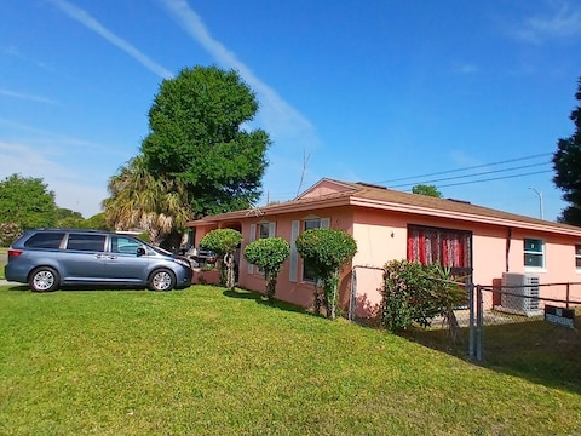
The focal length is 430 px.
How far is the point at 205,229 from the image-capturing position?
20.2 meters

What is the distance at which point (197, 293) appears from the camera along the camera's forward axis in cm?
1156

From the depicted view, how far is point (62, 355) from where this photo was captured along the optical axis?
5.62 meters

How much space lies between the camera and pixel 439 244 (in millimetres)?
10846

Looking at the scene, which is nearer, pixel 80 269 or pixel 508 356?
pixel 508 356

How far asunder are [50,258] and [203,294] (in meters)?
4.02

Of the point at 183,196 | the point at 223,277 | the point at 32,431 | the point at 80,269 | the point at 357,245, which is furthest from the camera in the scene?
the point at 183,196

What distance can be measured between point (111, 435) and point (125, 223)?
19858mm

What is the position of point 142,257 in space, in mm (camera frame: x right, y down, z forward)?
(-4062, 1076, 12001)

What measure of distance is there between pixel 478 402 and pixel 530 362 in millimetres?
2321

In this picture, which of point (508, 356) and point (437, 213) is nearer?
point (508, 356)

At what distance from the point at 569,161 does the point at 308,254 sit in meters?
19.0

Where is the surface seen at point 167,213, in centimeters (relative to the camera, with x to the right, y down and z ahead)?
(-655, -23, 2331)

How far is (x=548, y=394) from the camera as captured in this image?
188 inches

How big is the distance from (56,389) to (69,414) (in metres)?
0.74

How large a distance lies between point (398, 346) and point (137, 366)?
3747 mm

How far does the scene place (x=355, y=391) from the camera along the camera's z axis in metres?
4.69

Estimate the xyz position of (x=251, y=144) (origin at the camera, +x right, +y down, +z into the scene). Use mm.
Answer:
(-2503, -4681, 27683)

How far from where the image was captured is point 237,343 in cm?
642

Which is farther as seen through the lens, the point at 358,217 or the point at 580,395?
the point at 358,217

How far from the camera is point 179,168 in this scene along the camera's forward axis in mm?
26138

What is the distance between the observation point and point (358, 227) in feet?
30.7

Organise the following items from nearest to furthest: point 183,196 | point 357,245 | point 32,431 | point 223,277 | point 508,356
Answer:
point 32,431
point 508,356
point 357,245
point 223,277
point 183,196
